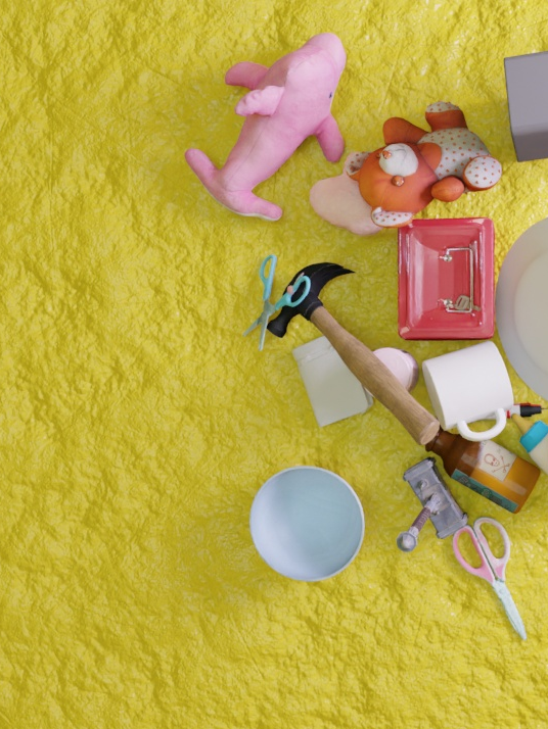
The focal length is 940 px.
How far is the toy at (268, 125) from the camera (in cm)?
120.2
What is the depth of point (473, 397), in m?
1.129
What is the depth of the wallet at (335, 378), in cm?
124.9
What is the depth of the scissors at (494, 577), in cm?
123.0
